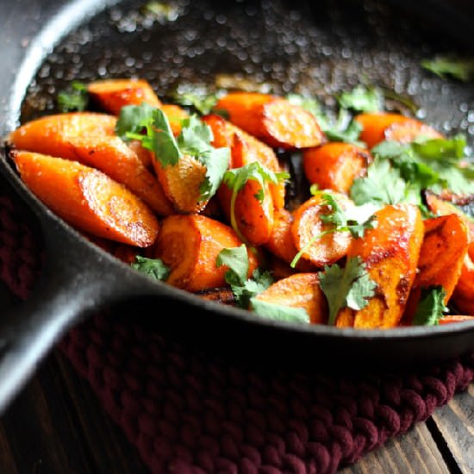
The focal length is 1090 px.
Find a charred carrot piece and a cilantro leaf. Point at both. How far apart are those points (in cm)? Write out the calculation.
Charred carrot piece: at (92, 150), depth ≈ 42.5 cm
Cilantro leaf: at (346, 286), depth ≈ 39.3 cm
Difference across the image ≈ 10.9 cm
Depth difference = 42.5 - 39.3 = 3.2 cm
Distance = sqrt(difference across the image^2 + depth difference^2) = sqrt(10.9^2 + 3.2^2) = 11.4 cm
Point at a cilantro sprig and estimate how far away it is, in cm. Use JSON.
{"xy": [177, 146], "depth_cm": 40.9}
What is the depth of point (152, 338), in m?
0.405
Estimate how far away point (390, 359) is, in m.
0.379
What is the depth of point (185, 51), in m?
0.528
